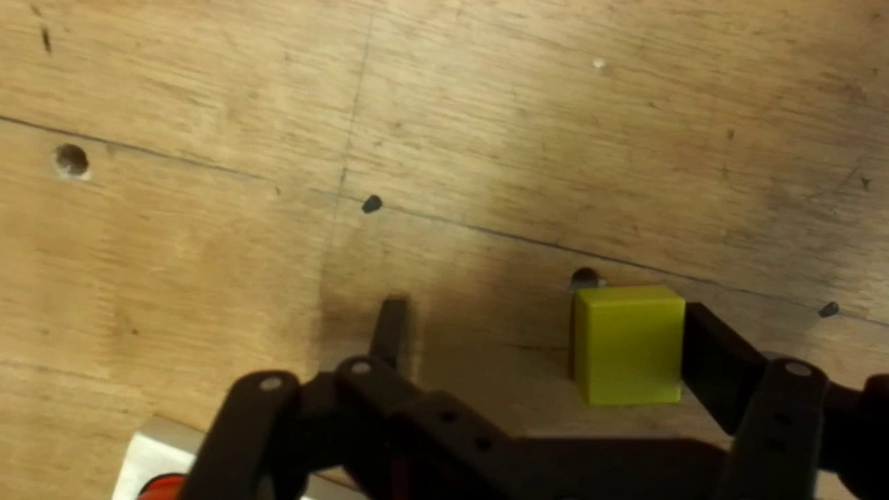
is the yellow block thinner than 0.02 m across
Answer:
no
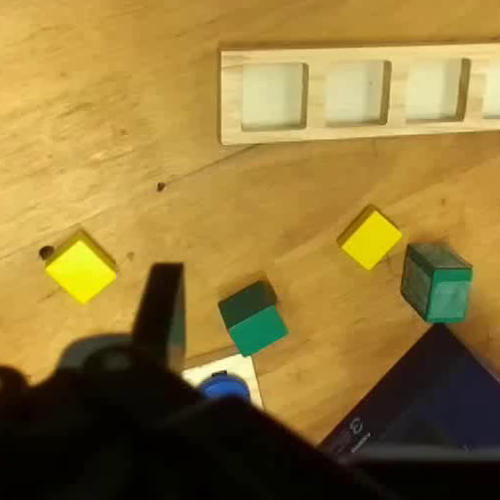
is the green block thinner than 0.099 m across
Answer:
yes
